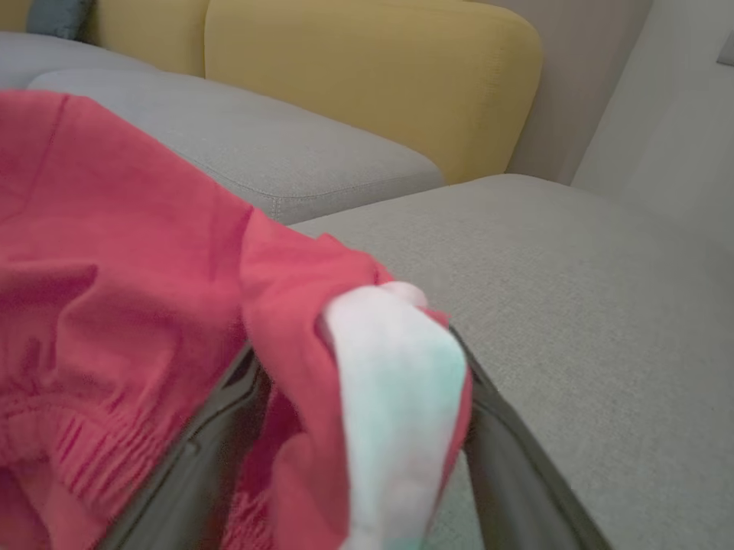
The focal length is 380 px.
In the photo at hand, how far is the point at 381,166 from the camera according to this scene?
2.161 ft

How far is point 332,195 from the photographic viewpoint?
571 millimetres

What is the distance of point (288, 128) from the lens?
71.8 cm

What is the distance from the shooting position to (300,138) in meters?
0.684

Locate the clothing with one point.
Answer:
[52,268]

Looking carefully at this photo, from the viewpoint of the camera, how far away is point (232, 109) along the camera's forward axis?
0.769m

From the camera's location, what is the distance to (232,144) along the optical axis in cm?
62.1

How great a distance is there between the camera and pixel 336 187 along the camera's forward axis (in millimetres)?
582

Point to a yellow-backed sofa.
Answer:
(367, 68)
